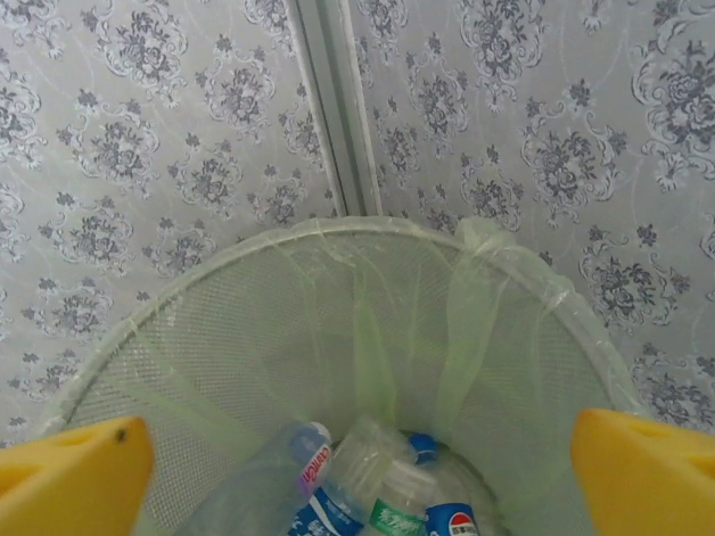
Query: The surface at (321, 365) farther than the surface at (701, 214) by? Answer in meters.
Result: 0.147 m
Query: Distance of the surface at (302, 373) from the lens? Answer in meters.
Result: 0.355 m
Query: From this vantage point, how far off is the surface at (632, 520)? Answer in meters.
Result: 0.075 m
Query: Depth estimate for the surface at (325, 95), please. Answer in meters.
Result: 0.427 m
